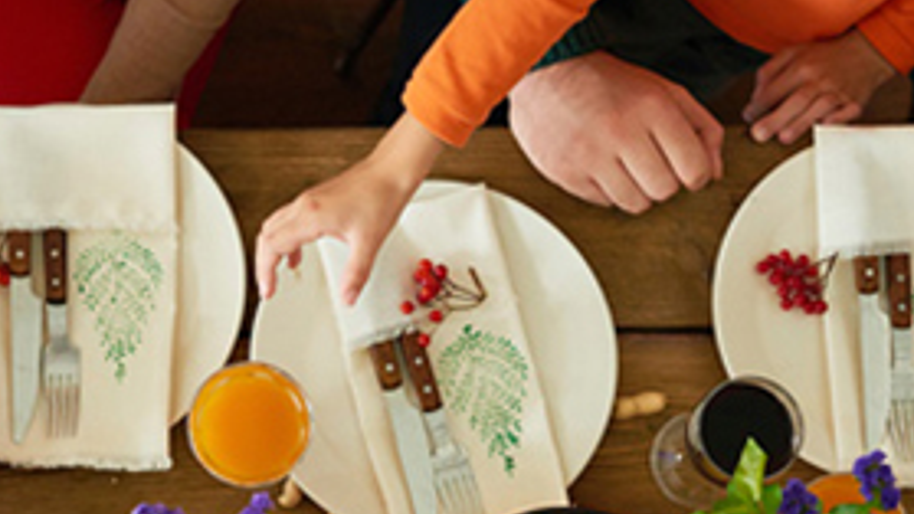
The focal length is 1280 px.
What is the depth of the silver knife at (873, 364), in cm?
119.5
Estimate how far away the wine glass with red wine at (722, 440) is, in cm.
112.2
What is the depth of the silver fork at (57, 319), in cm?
120.6
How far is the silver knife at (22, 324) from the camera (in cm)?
120.8
